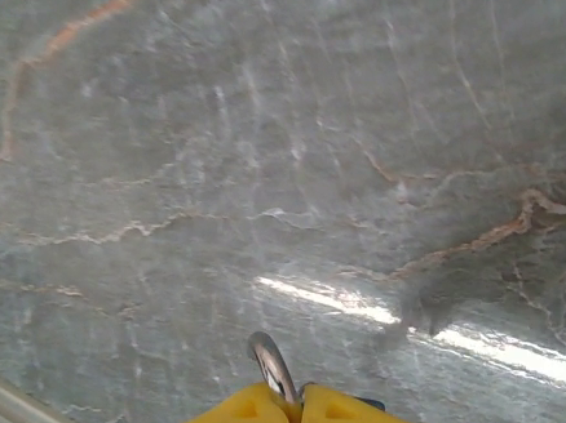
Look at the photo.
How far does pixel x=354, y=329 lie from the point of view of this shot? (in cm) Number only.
15.6
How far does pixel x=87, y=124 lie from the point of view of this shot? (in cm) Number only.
20.9
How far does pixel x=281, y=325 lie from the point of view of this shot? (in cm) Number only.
17.1
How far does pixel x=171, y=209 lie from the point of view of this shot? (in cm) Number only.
19.1
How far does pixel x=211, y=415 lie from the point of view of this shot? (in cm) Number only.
7.8
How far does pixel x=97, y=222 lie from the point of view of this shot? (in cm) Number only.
21.4
